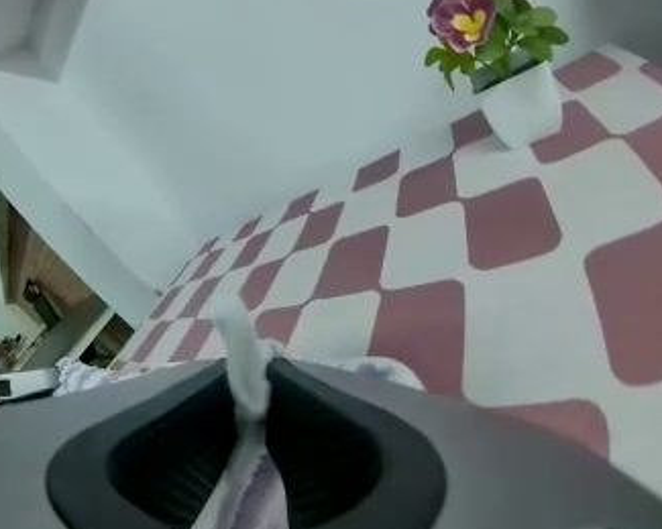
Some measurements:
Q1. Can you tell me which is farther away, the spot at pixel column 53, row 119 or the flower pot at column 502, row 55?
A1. spot at pixel column 53, row 119

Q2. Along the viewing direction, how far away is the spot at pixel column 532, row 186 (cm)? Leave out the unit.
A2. 22.5

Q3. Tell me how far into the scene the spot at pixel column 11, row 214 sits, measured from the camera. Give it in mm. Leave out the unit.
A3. 1085

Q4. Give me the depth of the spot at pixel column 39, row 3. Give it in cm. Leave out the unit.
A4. 31.4

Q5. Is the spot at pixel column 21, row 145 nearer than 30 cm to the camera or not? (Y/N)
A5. N.

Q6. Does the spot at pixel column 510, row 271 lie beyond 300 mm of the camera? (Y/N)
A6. N.

